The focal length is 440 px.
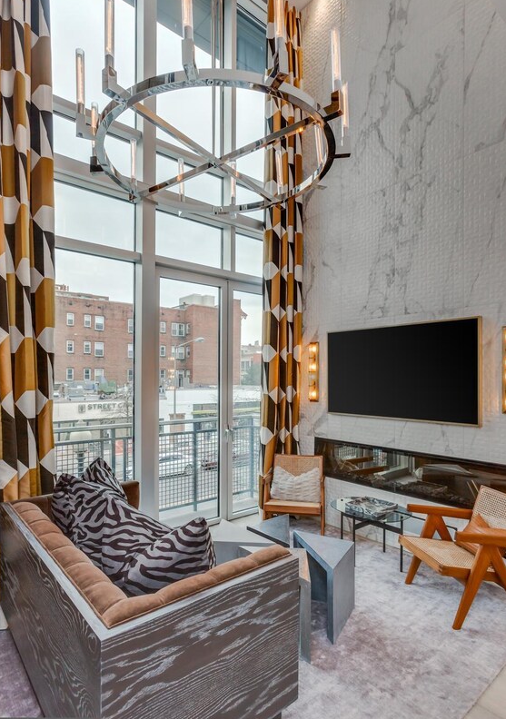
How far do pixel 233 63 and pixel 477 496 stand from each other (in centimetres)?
437

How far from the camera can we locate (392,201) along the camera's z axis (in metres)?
3.74

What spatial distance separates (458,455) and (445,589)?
91 centimetres

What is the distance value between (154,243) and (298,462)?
231 centimetres

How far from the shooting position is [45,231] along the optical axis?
9.28 feet

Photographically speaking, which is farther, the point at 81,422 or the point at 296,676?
the point at 81,422

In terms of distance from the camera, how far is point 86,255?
333 centimetres

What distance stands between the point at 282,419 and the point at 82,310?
6.96 ft

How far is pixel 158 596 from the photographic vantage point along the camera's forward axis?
1374 millimetres

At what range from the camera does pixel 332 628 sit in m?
2.37

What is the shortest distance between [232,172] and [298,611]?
211 cm

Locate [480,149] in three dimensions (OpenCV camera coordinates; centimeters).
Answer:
(165, -153, 317)

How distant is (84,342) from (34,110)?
1.58m

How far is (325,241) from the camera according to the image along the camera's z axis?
171 inches

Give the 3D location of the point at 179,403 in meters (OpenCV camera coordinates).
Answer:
(-0.65, 0.38, 3.89)

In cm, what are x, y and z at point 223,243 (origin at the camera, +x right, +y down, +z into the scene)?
(-29, -113, 428)

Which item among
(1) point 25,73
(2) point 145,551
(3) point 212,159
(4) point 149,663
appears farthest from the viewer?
(1) point 25,73

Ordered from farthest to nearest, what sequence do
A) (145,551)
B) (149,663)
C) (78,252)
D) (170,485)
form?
(170,485) → (78,252) → (145,551) → (149,663)

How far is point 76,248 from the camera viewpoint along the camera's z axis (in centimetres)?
319

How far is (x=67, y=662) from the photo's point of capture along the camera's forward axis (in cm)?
140

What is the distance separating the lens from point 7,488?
265 centimetres

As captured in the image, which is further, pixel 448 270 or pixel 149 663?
pixel 448 270

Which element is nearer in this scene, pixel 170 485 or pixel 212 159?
pixel 212 159
